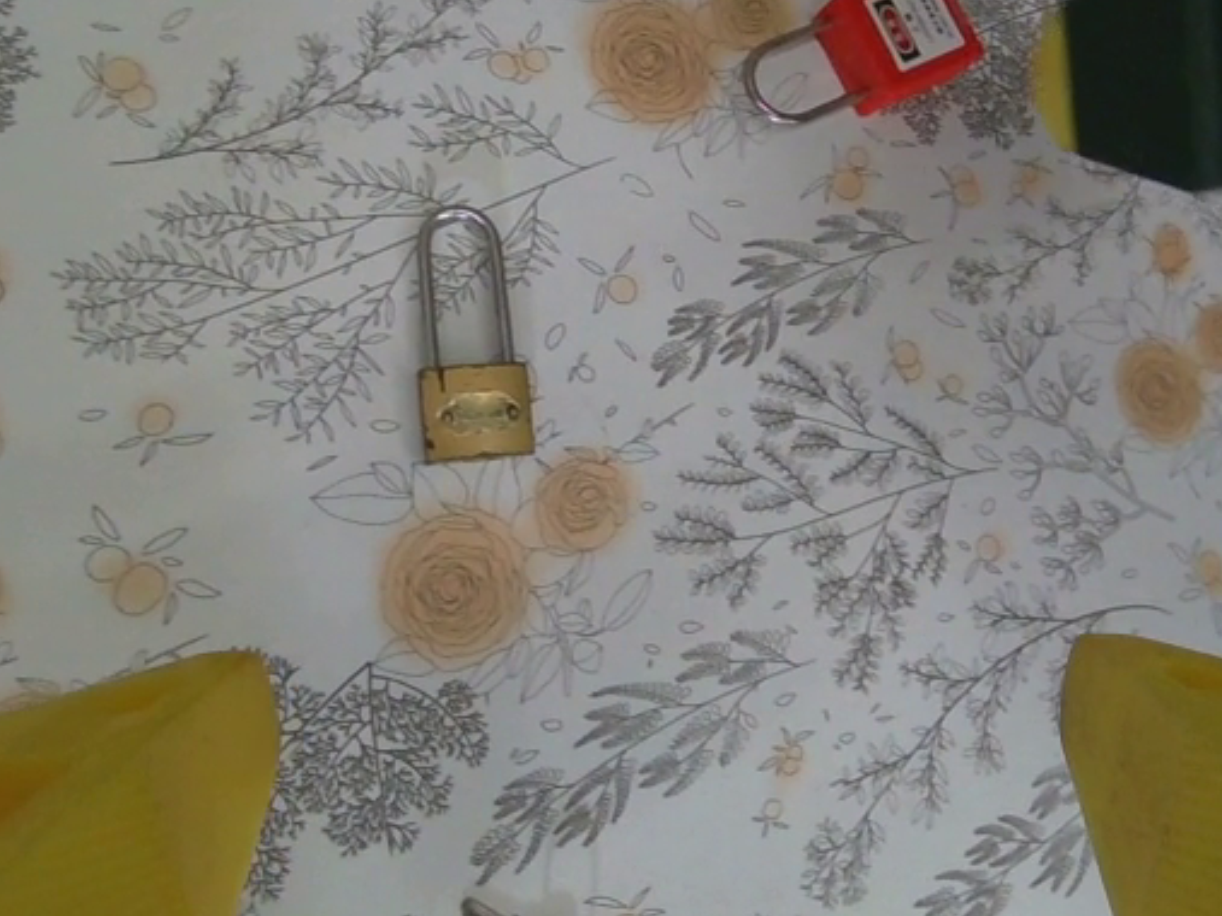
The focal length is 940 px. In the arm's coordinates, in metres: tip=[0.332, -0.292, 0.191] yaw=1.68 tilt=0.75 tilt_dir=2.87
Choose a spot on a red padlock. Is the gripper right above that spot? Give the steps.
Red padlock: at (897, 32)
Where the gripper would land: (452, 614)
Error right in the picture ≈ 0.137 m
Error up in the picture ≈ 0.183 m
Picture right, in the arm's axes = (cos(yaw), sin(yaw)) = (cos(1.68), sin(1.68)) = (-0.109, 0.994)
Picture up, in the arm's axes = (-sin(yaw), cos(yaw)) = (-0.994, -0.109)
Move = error right × picture right + error up × picture up = 0.137 × (-0.109, 0.994) + 0.183 × (-0.994, -0.109) = (-0.197, 0.116) m
New position = tip + move = (0.332, -0.292) + (-0.197, 0.116) = (0.135, -0.176) m
Distance to move = √((-0.197)² + 0.116²) = 0.229 m
Lined up (within 0.02 m)? 0.229 ≥ 0.02, so no
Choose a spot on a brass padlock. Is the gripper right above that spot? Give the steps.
Brass padlock: at (476, 398)
Where the gripper would land: (452, 614)
Error right in the picture ≈ 0.003 m
Error up in the picture ≈ 0.057 m
Picture right, in the arm's axes = (cos(yaw), sin(yaw)) = (cos(1.68), sin(1.68)) = (-0.109, 0.994)
Picture up, in the arm's axes = (-sin(yaw), cos(yaw)) = (-0.994, -0.109)
Move = error right × picture right + error up × picture up = 0.003 × (-0.109, 0.994) + 0.057 × (-0.994, -0.109) = (-0.057, -0.003) m
New position = tip + move = (0.332, -0.292) + (-0.057, -0.003) = (0.275, -0.295) m
Distance to move = √((-0.057)² + (-0.003)²) = 0.057 m
Lined up (within 0.02 m)? 0.057 ≥ 0.02, so no
